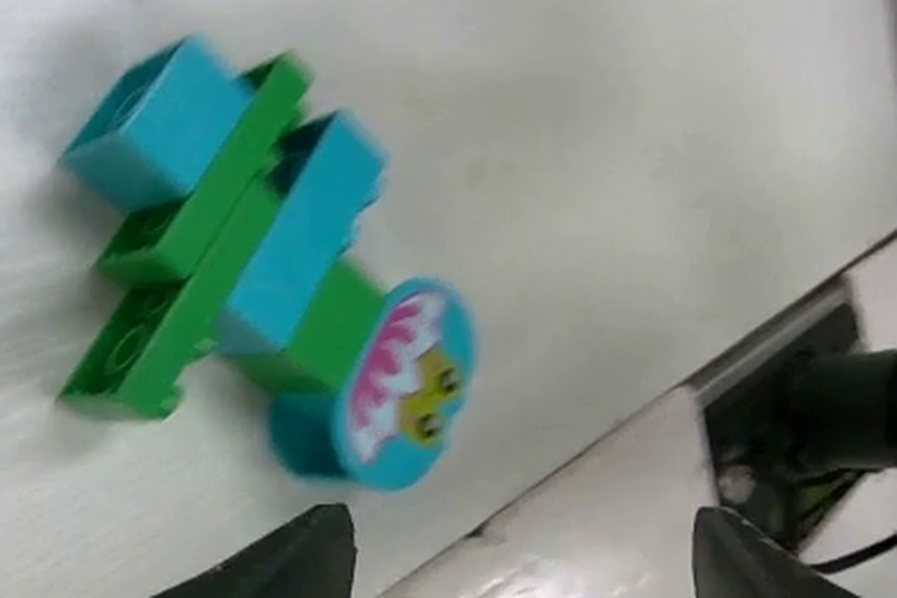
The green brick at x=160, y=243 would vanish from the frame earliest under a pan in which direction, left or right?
Right.

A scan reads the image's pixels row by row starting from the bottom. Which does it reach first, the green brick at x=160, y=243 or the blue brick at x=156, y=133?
The green brick.

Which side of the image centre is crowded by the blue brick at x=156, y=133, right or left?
Left.

